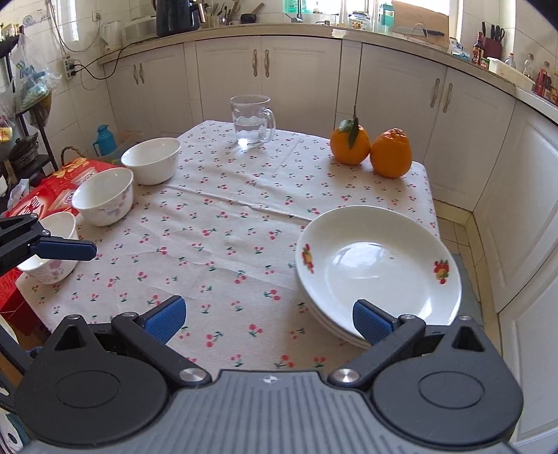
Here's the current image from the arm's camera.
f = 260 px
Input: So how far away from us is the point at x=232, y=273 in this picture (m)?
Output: 0.285 metres
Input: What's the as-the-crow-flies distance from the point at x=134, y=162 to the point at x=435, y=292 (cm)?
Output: 49.9 centimetres
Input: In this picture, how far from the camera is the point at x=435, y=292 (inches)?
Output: 9.4 inches
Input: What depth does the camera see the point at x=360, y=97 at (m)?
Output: 0.980 metres
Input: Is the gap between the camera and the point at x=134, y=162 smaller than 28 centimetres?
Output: No
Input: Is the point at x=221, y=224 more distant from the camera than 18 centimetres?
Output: Yes
